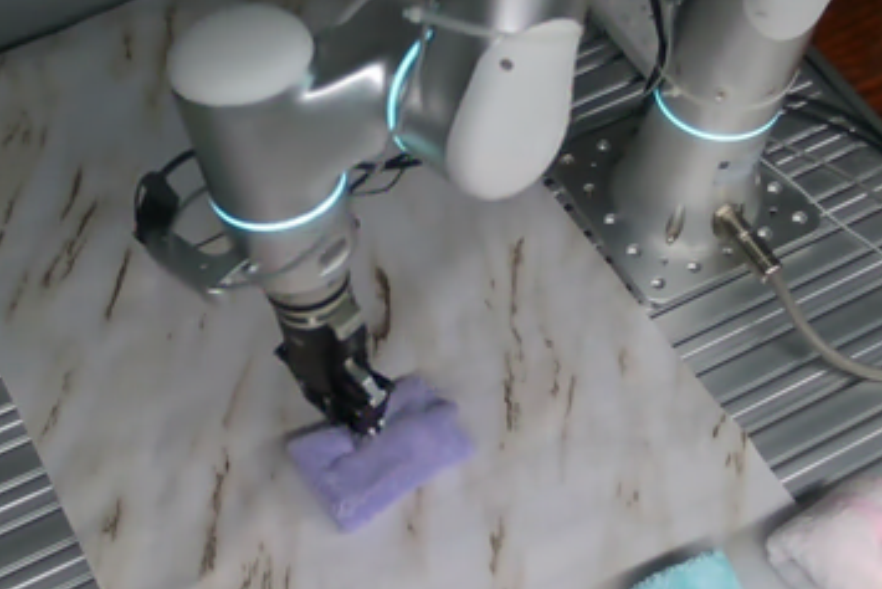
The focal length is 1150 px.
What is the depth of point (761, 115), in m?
1.062
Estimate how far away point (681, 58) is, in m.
1.036
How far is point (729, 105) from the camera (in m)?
1.043
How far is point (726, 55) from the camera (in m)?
0.996
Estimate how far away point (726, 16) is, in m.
0.966
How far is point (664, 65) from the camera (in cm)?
107.5
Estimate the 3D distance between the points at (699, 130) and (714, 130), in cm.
1.4
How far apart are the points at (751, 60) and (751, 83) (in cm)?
2.8
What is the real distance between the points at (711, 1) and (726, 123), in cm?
12.7
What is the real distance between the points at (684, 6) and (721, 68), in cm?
6.6
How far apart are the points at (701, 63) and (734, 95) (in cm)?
4.3
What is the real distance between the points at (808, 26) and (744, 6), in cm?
7.2
